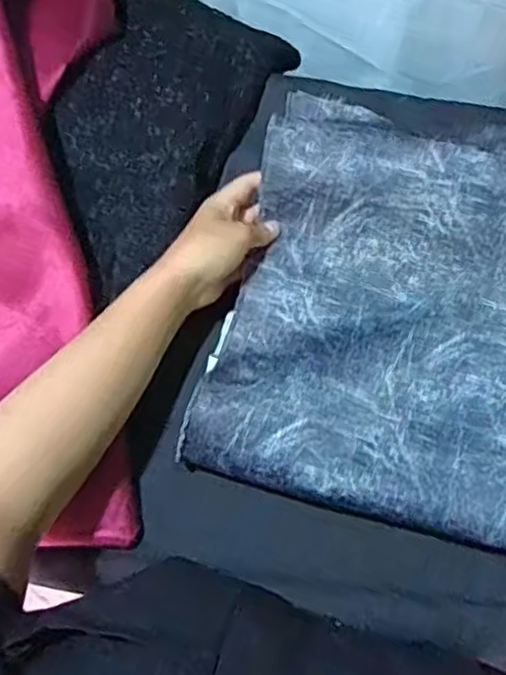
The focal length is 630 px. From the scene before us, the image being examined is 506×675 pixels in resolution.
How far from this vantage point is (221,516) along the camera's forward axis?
19.60 inches

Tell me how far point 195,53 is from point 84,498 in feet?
1.340

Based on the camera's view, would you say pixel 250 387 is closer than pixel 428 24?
Yes

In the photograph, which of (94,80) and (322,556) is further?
(94,80)

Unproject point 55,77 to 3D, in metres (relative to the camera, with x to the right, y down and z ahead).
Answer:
(-0.166, -0.220, 0.549)

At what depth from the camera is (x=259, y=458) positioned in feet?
1.491

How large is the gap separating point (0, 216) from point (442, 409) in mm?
352

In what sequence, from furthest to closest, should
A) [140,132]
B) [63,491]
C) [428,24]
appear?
1. [428,24]
2. [140,132]
3. [63,491]

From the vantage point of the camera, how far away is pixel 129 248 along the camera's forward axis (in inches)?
20.19

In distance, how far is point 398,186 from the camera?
0.495m

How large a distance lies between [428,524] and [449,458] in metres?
0.048

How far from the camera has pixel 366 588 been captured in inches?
18.36

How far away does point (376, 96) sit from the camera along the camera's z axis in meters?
0.583

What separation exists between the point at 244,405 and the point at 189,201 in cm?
18.4

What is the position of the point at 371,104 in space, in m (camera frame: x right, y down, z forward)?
(0.109, -0.214, 0.572)

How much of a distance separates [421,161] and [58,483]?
35.2 centimetres

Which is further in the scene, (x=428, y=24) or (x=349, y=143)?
(x=428, y=24)

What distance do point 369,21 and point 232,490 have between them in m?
0.581

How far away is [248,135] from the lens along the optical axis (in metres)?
0.578

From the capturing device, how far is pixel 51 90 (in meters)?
0.543

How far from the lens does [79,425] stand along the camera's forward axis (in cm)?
43.1

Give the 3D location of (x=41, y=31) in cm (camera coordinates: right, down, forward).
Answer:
(-18.5, -27.1, 57.4)

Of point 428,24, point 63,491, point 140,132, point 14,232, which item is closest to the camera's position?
point 63,491
